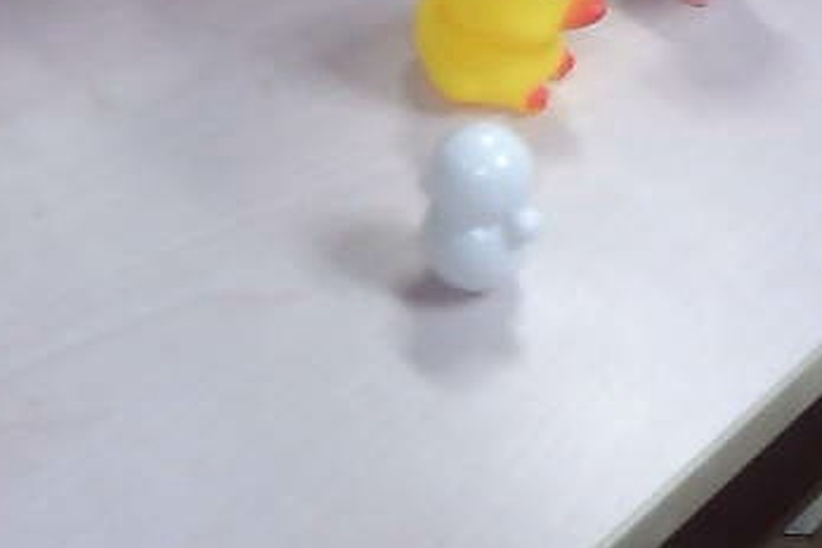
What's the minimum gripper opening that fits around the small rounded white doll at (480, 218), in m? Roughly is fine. 0.02
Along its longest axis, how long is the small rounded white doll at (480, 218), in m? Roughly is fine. 0.03
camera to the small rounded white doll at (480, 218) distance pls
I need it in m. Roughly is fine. 0.21
